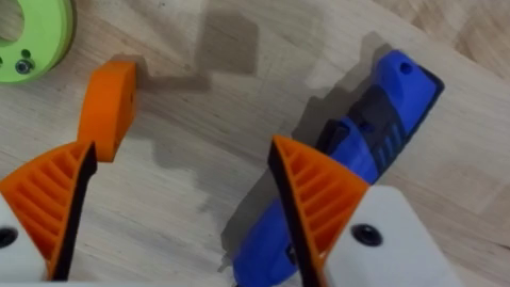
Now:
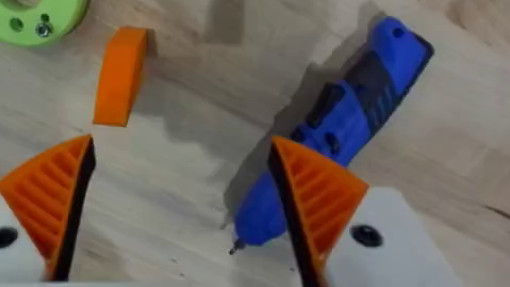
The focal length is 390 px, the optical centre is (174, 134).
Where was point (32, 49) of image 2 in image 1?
[12, 86]
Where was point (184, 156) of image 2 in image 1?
[178, 195]
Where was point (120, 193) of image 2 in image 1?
[110, 235]
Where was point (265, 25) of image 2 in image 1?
[262, 58]
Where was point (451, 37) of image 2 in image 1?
[461, 70]
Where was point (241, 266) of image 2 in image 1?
out of view
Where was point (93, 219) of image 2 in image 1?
[81, 262]
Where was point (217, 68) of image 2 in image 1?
[212, 104]
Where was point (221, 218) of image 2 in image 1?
[219, 260]
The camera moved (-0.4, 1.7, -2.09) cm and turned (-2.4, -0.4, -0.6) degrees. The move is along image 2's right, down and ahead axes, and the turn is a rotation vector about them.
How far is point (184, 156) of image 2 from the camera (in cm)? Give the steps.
Match in image 1: (178, 195)
Lens distortion: small
With the camera's turn undone = (178, 195) rotated by (2.4, 0.4, 0.6) degrees = (180, 178)
Shift in y = 178 - 156 = 22 px
Pixels from centre = 178 - 134 = 44 px
Depth = (focal length * move down - pixels from centre * move ahead) / shift = (390 * 1.7 - 44 * (-2.09)) / 22 = (663 - (-91.96)) / 22 = 754.96 / 22 = 34.3 cm
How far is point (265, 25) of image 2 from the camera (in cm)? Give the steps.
Match in image 1: (262, 58)
Lens distortion: small
With the camera's turn undone = (262, 58) rotated by (2.4, 0.4, 0.6) degrees = (267, 42)
Shift in y = 42 - 25 = 17 px
Pixels from centre = 42 - 134 = -92 px
Depth = (focal length * move down - pixels from centre * move ahead) / shift = (390 * 1.7 - (-92) * (-2.09)) / 17 = (663 - 192.28) / 17 = 470.72 / 17 = 27.7 cm
